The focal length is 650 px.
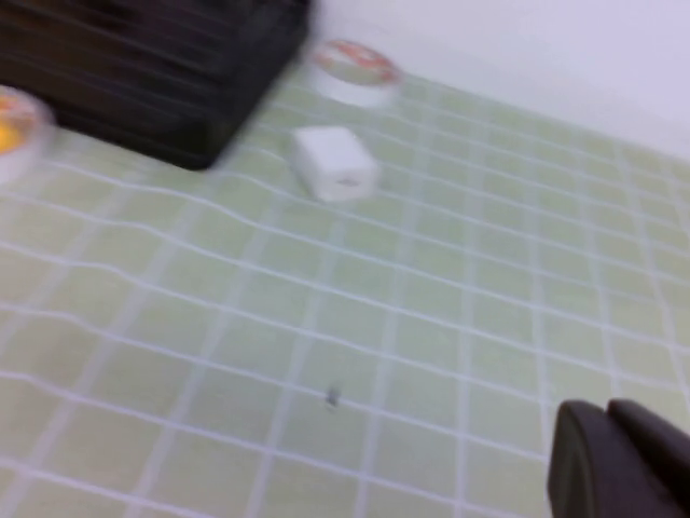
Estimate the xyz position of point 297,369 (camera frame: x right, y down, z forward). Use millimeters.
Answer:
(-25, 52, 350)

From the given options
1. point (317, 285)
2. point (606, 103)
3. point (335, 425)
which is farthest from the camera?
point (606, 103)

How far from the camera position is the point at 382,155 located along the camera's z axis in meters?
0.527

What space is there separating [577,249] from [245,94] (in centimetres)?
27.5

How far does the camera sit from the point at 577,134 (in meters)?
0.641

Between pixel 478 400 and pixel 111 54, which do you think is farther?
pixel 111 54

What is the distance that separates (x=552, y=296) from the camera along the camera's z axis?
0.449 metres

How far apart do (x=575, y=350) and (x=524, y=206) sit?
14.9 centimetres

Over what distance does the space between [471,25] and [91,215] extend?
404 mm

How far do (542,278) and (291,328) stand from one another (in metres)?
0.194

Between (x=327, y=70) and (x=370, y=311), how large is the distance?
0.286 meters

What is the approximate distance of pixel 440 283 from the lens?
429mm

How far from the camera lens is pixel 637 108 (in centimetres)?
64.0

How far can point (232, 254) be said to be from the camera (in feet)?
1.318

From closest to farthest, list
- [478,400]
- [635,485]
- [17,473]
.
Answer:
[635,485] → [17,473] → [478,400]

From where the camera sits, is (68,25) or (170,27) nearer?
(68,25)

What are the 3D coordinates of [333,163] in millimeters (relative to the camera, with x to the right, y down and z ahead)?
(-6, -76, 453)

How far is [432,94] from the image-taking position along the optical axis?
0.630 m

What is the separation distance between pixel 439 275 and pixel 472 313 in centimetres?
3.5

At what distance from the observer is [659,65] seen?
0.610m

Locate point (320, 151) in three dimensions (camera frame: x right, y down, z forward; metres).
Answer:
(-0.016, -0.086, 0.461)

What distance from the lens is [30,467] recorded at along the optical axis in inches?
10.94

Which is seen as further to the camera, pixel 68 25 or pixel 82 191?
pixel 68 25
